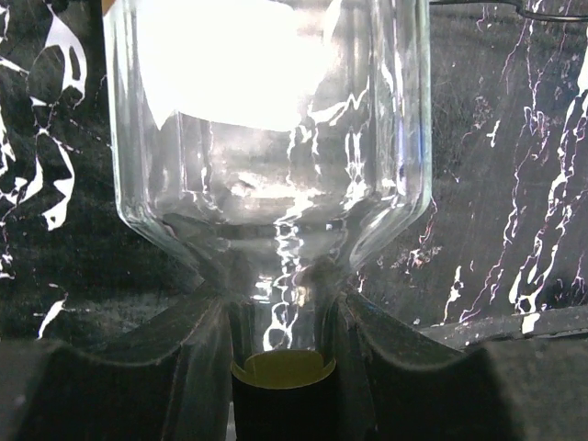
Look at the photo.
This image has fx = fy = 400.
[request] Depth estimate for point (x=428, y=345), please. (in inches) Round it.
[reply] I'd estimate 3 in.
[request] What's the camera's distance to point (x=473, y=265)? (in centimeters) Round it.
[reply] 27 cm, roughly.
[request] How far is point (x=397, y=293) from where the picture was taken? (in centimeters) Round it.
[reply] Estimated at 25 cm.
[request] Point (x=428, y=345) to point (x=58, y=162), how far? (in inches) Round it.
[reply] Straight line: 6 in.
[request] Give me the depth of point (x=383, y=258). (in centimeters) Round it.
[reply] It's 23 cm away.
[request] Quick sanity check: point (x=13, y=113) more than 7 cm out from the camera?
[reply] yes
